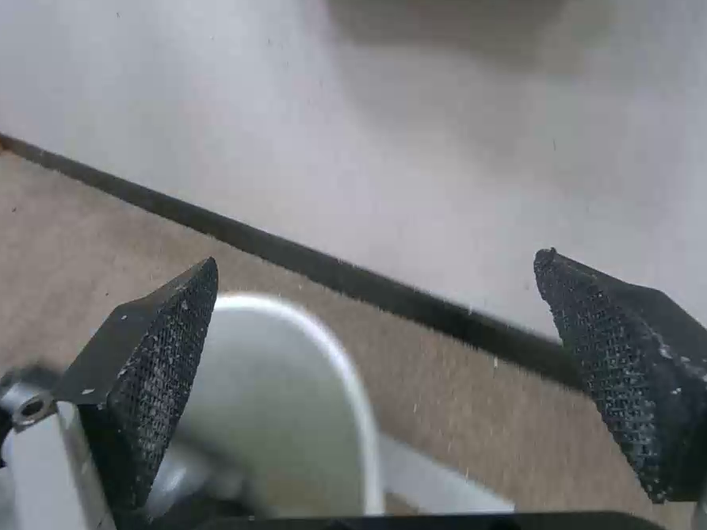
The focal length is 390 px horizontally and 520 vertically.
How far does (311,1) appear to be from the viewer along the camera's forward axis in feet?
1.504

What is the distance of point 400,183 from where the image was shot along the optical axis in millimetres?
531

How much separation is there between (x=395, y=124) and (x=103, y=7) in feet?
1.797

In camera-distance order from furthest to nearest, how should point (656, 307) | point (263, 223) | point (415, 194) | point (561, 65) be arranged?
point (263, 223)
point (415, 194)
point (561, 65)
point (656, 307)

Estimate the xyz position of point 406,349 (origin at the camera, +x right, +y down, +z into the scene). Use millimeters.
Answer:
(83, 101, 613)

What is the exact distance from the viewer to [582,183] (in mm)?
416

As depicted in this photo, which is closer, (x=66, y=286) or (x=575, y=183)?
(x=575, y=183)

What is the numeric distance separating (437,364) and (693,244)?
1.056 feet

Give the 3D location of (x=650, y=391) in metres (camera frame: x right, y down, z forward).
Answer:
(0.060, 0.019, 0.079)

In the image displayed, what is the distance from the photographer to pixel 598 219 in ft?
1.396

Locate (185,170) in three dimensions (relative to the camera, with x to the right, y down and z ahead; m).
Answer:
(-0.342, -0.144, 0.772)

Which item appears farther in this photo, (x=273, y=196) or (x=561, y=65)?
(x=273, y=196)

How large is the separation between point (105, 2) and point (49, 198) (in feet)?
1.967

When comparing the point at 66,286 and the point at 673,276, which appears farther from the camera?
the point at 66,286

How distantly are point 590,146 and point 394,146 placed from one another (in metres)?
0.220

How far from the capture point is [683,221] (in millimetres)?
386

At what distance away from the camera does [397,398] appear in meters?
0.570

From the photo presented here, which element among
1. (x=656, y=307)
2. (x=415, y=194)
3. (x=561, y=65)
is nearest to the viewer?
(x=656, y=307)

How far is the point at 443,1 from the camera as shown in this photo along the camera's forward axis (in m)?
0.391

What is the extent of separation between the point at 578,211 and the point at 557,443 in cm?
23.0

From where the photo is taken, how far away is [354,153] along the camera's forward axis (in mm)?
544

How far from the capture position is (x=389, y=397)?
573 millimetres

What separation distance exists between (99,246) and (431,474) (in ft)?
2.697
